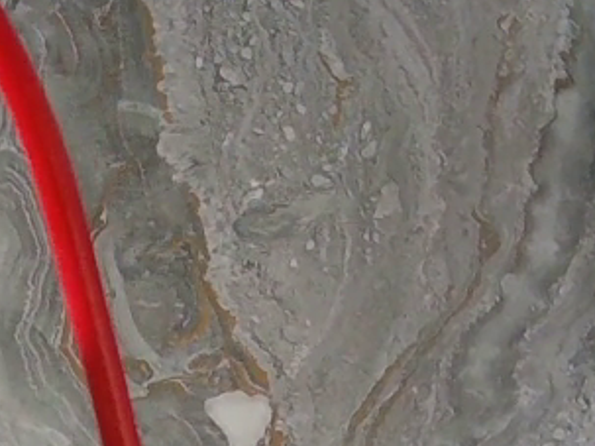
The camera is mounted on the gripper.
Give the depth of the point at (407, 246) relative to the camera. Somewhere near 23.1cm.
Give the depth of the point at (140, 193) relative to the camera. Somewhere near 20.8cm.
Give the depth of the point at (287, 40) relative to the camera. Somewhere near 22.0cm.
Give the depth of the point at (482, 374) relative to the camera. Somewhere near 23.8cm.
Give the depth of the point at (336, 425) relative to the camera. Somewhere near 22.5cm.
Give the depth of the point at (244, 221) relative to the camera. Somewhere near 21.6cm.
